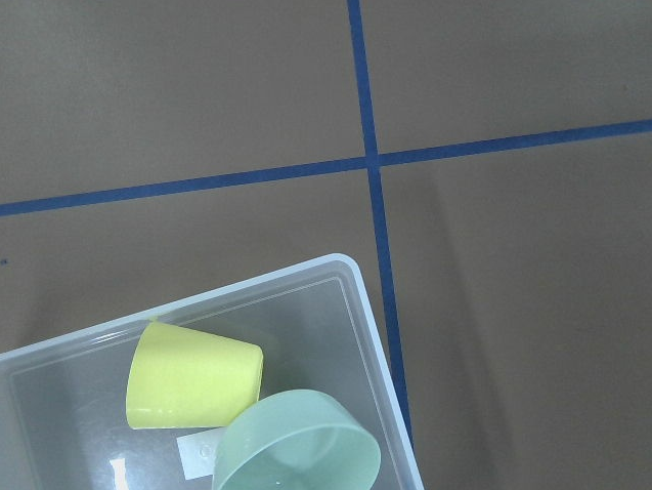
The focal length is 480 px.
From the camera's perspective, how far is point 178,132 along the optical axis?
393mm

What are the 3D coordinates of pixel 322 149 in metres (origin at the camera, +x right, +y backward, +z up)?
(-0.002, -0.387, 0.078)

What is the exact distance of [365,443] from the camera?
12.11 inches

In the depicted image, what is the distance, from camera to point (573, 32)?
0.379 metres

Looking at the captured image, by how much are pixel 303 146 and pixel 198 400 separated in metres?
0.208

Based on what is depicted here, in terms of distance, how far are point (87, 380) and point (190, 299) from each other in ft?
0.543

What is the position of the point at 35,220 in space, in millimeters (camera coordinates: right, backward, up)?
(-243, -397, 20)

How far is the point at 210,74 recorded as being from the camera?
394 mm

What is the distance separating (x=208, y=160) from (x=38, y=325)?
19.7 cm

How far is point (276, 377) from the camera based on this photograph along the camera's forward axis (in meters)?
0.381

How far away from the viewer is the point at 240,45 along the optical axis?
0.393 metres

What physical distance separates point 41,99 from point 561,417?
49.6cm

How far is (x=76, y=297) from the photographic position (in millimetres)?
393

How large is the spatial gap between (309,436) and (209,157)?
0.753 feet

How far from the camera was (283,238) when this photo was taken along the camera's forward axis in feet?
1.267

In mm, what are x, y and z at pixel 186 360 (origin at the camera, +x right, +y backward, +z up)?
(-94, -322, -78)

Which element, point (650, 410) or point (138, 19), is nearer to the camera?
point (650, 410)

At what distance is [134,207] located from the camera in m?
0.393

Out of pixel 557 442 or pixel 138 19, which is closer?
pixel 557 442

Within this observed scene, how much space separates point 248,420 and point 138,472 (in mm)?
149

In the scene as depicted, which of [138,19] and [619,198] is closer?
[619,198]
